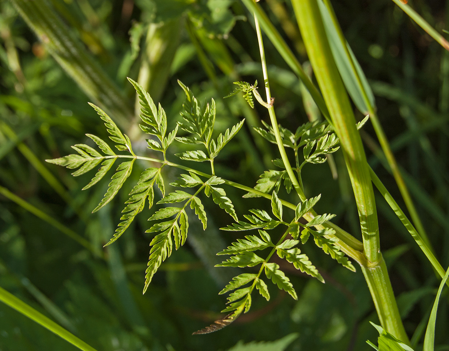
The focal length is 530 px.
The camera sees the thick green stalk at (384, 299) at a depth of 30 cm.
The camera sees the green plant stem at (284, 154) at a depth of 27 cm.
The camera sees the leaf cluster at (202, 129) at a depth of 29 cm.
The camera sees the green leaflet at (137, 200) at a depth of 29 cm.
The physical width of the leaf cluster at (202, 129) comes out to 4 cm.
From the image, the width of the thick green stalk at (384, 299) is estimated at 1 cm.
